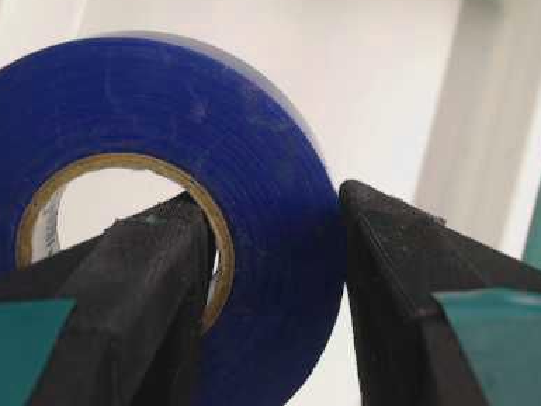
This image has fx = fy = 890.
camera to the spot at pixel x=248, y=384 distance pls
Report lengths in cm. A rough figure will do. Just the number.
Answer: 15
how far apart the spot at pixel x=429, y=271 and the spot at pixel x=536, y=92
Report lengths in cm. A rough figure will do. Just the number.
Answer: 26
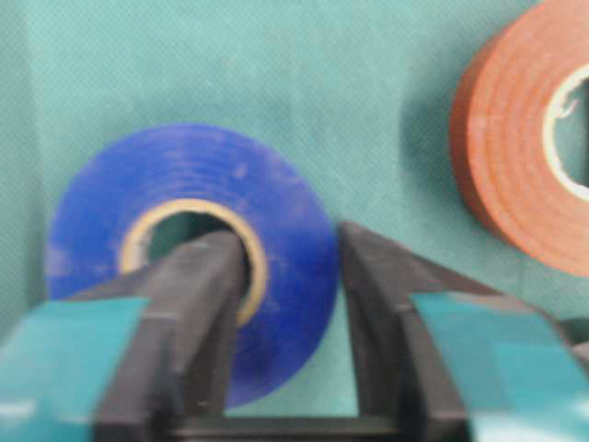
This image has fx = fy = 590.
camera to the spot at pixel x=377, y=299 distance pls
Report lengths in cm. A rough figure will do. Just the number.
Answer: 10
how far apart the spot at pixel x=377, y=299 and the spot at pixel x=119, y=388
Report lengths in cm. A rough figure will do. Just the number.
Answer: 5
